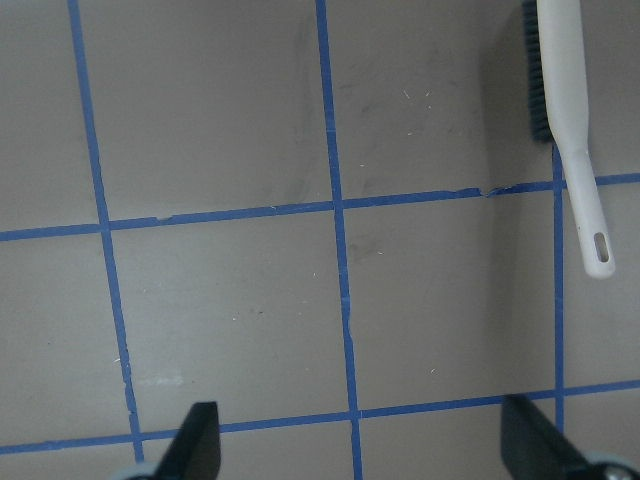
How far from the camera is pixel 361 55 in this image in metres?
0.468

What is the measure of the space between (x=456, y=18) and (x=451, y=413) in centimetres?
42.8

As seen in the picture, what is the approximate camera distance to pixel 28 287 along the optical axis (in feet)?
1.606

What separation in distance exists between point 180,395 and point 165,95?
0.322 meters

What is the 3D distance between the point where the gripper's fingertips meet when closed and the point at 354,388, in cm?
37.9

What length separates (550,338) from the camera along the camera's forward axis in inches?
20.64

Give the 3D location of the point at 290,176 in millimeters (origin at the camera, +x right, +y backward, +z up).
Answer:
(-32, -484, 68)

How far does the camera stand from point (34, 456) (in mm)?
519

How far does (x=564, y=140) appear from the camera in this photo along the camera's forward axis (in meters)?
0.438

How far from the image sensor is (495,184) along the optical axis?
495 millimetres

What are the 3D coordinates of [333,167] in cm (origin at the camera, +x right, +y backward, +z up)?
(1.3, -48.4, 7.7)

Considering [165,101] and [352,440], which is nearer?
[165,101]

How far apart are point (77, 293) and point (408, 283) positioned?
13.96 inches

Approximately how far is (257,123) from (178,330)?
0.237 m

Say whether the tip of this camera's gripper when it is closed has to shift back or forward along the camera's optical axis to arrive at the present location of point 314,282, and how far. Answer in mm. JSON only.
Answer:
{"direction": "forward", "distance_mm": 342}

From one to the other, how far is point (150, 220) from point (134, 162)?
2.40 inches

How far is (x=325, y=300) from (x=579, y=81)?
0.327 m

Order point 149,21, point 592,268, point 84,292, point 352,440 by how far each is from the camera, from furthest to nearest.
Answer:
point 352,440 > point 84,292 > point 149,21 > point 592,268

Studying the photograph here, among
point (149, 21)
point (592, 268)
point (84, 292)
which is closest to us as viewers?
point (592, 268)

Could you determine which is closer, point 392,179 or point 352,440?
point 392,179

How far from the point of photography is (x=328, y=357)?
0.516 m

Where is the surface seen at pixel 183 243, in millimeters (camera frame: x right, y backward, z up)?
(-145, -489, -2)

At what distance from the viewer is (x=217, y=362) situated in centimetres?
51.1

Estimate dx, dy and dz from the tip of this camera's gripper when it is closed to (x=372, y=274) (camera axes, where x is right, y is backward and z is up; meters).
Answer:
(0.043, -0.343, 0.022)

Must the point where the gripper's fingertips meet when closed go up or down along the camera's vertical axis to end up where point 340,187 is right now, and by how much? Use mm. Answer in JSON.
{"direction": "up", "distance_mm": 115}

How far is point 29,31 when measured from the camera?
1.477 ft
